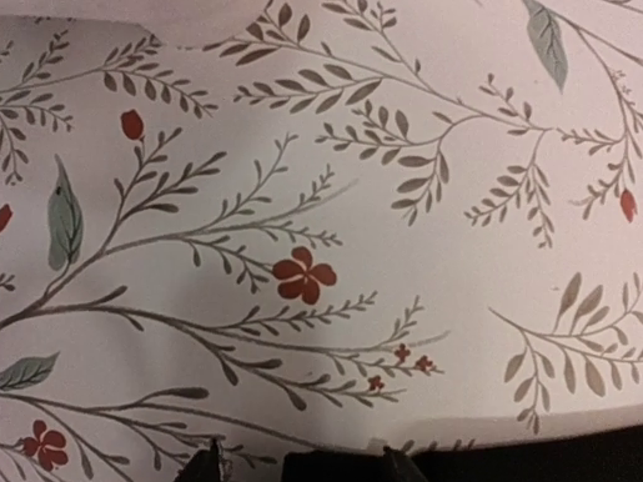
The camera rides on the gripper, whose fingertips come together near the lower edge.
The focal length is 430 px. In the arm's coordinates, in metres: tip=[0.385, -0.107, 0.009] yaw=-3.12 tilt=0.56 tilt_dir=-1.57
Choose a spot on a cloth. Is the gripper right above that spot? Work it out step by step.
Cloth: pixel (191, 3)
Spot straight below the gripper: (300, 459)
Error right in the picture ~ -0.027 m
Error up in the picture ~ 0.117 m
Picture right, in the arm's axes = (cos(yaw), sin(yaw)) = (cos(-3.12), sin(-3.12)) = (-1.000, -0.022)
Picture up, in the arm's axes = (-sin(yaw), cos(yaw)) = (0.022, -1.000)
Move = error right * picture right + error up * picture up = -0.027 * (-1.000, -0.022) + 0.117 * (0.022, -1.000) = (0.030, -0.116) m
Target = tip + move = (0.385, -0.107) + (0.030, -0.116) = (0.415, -0.223) m
Length of the move = sqrt(0.030**2 + (-0.116)**2) = 0.120 m
Lined up (within 0.02 m)? 0.120 >= 0.02, so no
